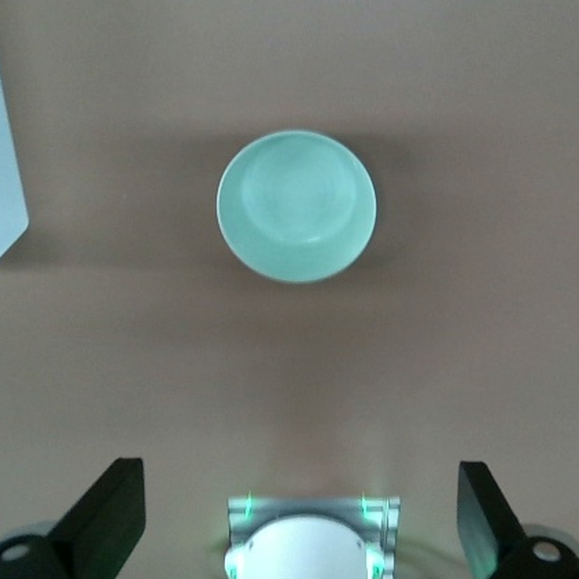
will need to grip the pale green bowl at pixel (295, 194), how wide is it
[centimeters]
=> 12.3
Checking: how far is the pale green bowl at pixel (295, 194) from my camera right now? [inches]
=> 17.2
